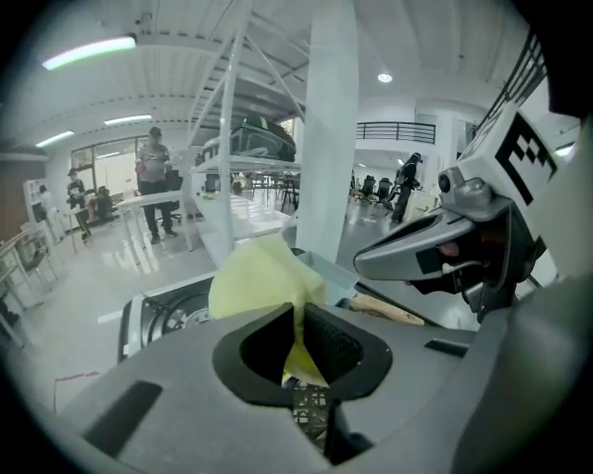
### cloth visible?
yes

